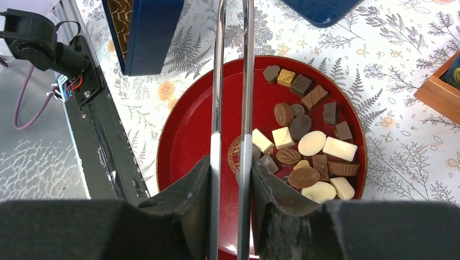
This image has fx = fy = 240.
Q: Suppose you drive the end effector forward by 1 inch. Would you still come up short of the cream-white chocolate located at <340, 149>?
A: Yes
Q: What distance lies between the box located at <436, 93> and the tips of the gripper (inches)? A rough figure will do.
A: 10 inches
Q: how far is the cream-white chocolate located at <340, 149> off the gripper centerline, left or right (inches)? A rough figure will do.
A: Right: 5 inches
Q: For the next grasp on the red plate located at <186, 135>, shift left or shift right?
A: Left
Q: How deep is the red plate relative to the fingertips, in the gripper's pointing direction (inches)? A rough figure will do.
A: 7 inches
